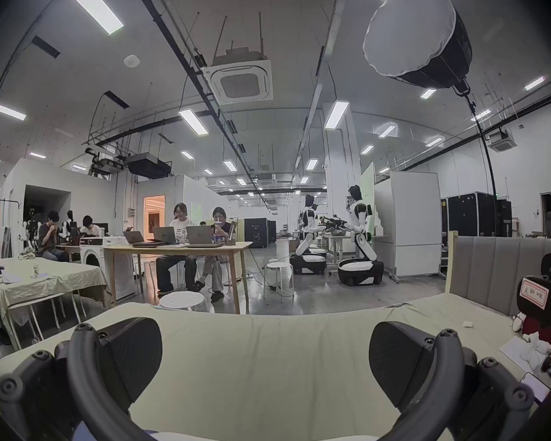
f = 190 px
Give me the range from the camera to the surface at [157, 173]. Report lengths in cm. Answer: 611.2 cm
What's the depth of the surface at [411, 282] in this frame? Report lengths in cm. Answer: 240.5 cm
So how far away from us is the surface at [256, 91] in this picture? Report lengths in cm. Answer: 280.0 cm
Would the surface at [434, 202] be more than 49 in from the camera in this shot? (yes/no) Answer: yes
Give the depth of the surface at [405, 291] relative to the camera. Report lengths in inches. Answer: 82.0 in
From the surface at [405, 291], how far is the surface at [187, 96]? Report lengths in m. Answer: 6.305 m
